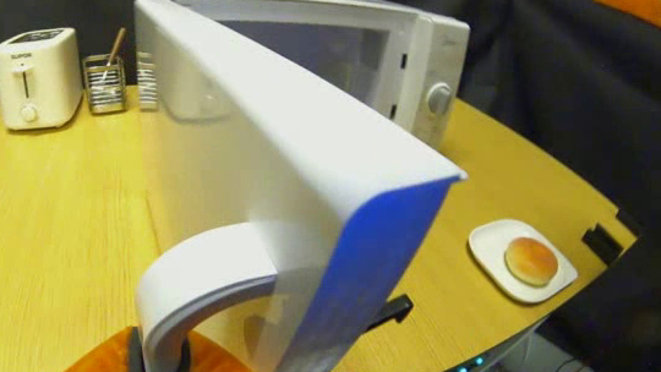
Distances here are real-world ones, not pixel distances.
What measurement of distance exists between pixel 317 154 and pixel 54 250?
0.326 m

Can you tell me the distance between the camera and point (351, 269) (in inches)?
3.49

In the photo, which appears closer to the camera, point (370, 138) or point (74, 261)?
point (370, 138)

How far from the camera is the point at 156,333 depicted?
9.1cm

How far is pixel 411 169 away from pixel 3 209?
1.381 ft

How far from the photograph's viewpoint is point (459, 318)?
342mm

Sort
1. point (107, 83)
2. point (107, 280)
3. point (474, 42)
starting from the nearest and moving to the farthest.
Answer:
point (107, 280), point (107, 83), point (474, 42)

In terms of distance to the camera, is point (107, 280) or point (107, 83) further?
point (107, 83)

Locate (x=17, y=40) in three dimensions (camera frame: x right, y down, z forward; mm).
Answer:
(-478, -278, 439)

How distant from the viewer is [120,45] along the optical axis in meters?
0.637

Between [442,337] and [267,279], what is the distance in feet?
0.916

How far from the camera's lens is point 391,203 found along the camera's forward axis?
80 mm

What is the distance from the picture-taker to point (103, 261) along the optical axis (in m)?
0.298

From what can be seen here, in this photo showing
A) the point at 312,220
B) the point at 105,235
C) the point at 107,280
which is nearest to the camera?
the point at 312,220

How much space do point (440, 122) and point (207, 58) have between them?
437 millimetres

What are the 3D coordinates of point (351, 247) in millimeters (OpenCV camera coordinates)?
(5, 15, 83)

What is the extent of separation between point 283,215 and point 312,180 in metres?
0.017

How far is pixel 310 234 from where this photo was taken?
0.283ft

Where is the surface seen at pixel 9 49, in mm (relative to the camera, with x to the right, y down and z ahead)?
(-428, -227, 377)

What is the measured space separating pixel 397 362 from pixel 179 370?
0.757 ft

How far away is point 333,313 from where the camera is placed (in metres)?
0.099

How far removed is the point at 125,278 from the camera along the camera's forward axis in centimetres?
29.1
